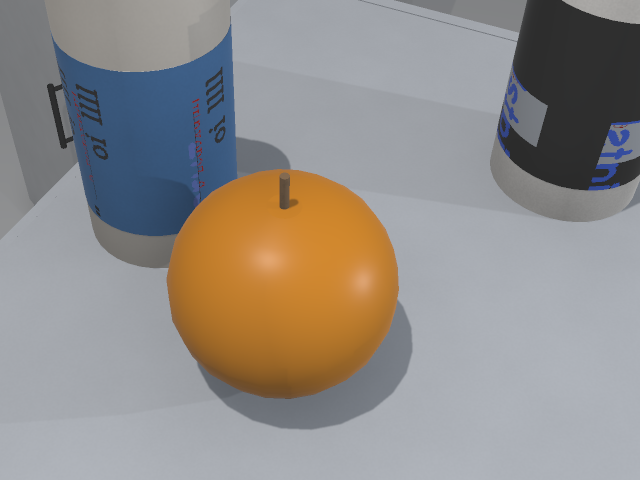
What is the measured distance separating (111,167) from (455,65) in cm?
17.2

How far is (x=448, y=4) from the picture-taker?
2.75 meters

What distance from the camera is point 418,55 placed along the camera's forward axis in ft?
1.21

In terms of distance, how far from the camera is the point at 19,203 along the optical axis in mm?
2053

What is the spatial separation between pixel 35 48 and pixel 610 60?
1399mm

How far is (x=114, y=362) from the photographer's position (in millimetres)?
254

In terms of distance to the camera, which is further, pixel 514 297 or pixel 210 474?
pixel 514 297

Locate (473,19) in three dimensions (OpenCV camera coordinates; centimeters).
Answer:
(47.5, -68.2, 269.2)

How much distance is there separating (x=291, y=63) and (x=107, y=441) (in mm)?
186

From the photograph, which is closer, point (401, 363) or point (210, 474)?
point (210, 474)

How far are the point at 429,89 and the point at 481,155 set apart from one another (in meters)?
0.04

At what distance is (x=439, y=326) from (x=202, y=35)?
11.2 centimetres

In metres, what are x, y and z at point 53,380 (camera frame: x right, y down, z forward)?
(-0.076, 0.040, 0.249)

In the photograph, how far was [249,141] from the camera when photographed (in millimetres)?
326

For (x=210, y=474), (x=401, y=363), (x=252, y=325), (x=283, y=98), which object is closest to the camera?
(x=252, y=325)

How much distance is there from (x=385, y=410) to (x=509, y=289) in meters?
0.06

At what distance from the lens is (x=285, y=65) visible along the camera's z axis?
1.185ft

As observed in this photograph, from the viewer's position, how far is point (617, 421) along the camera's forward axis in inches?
9.71

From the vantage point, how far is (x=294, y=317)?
20.9 centimetres

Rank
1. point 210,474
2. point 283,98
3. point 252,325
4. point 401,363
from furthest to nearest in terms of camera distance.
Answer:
point 283,98 → point 401,363 → point 210,474 → point 252,325

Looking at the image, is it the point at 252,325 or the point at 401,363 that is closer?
the point at 252,325

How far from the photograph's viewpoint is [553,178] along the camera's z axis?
0.957ft

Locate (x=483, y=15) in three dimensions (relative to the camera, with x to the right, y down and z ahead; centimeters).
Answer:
(50.9, -69.9, 271.1)
